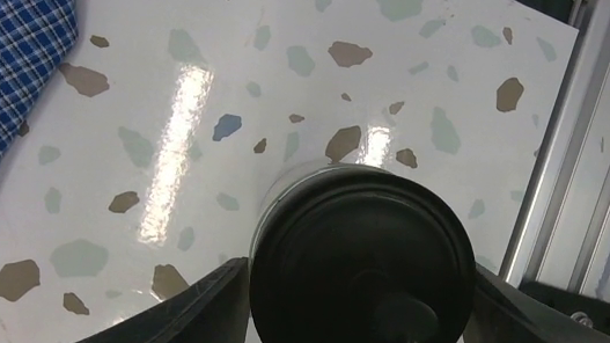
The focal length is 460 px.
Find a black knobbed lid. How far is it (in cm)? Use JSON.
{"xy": [362, 274], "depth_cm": 12.1}
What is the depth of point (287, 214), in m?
0.123
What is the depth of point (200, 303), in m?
0.106
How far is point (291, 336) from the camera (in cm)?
12.7
